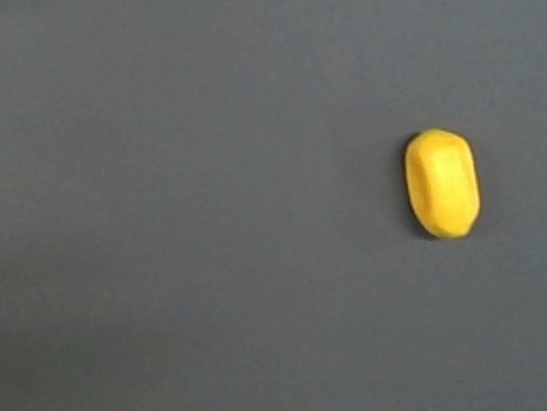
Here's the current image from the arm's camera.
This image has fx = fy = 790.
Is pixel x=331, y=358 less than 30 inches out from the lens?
yes
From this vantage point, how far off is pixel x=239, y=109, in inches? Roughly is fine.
23 inches
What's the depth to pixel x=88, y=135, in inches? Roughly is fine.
23 inches
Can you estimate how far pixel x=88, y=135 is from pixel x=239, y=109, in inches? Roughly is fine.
5 inches
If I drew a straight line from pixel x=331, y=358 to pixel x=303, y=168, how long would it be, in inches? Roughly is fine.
6 inches
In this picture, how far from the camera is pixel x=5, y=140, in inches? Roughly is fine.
23 inches
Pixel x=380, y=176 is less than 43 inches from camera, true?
yes
